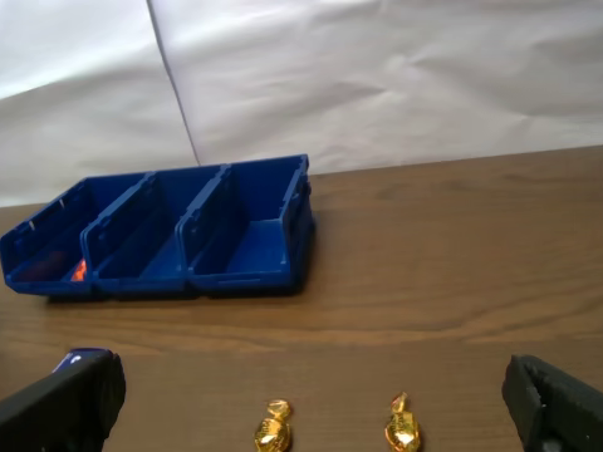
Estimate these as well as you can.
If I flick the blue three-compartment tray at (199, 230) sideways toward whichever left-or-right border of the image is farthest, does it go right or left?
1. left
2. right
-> 2
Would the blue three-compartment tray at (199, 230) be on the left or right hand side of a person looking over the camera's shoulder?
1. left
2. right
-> 1
